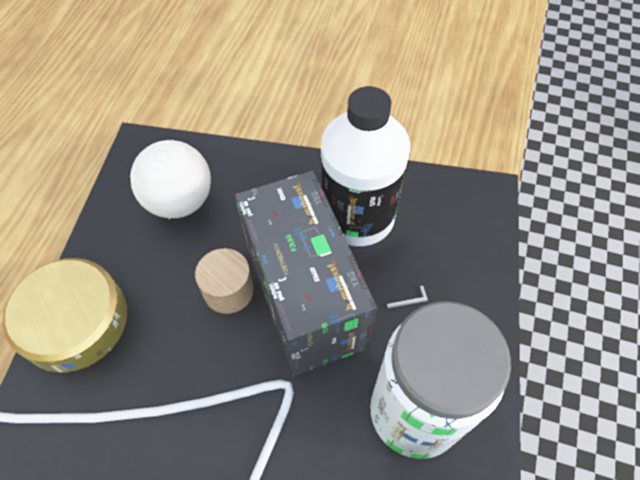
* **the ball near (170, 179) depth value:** 443 mm
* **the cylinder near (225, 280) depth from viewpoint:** 426 mm
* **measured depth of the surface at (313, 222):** 395 mm
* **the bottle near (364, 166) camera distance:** 390 mm
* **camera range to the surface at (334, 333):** 374 mm
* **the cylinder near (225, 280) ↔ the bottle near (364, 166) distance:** 139 mm
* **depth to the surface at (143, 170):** 445 mm
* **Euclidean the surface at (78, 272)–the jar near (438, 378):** 292 mm
